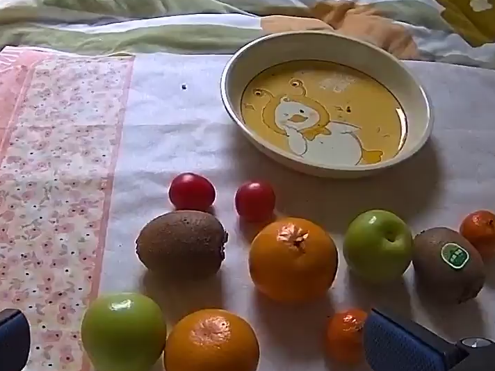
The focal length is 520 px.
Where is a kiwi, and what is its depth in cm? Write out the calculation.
Pixel: (178, 244)
Opposite edges: (138, 237), (223, 249)
Span in the image = √((223 − 138)² + (249 − 237)²) = 86 px
Real span ≈ 6.1 cm
Depth = focal length × real span ÷ span in the image = 520 × 6.1 ÷ 86 = 36.9 cm
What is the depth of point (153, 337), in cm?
31.0
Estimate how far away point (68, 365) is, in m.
0.334
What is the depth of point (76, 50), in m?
0.888
